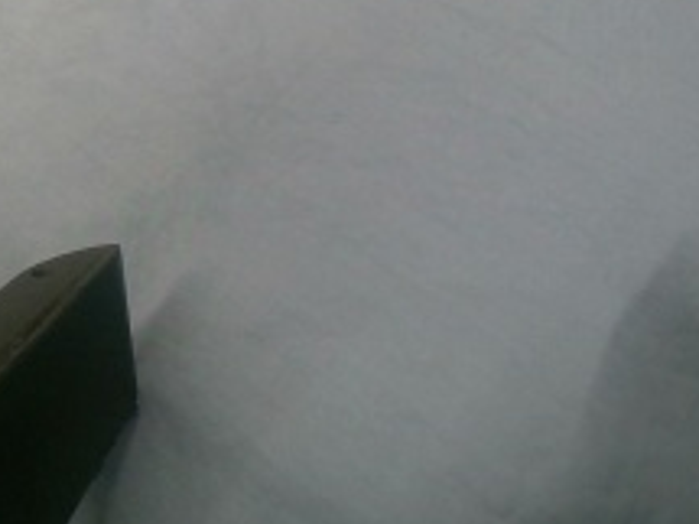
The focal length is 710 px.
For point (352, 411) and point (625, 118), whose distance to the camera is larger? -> Point (625, 118)
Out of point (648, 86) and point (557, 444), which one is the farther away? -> Point (648, 86)
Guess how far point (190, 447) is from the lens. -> 0.100 m
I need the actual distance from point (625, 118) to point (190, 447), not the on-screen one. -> 0.097 m
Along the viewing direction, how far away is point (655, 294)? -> 0.116 m
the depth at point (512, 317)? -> 0.114 m
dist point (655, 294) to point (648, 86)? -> 0.045 m
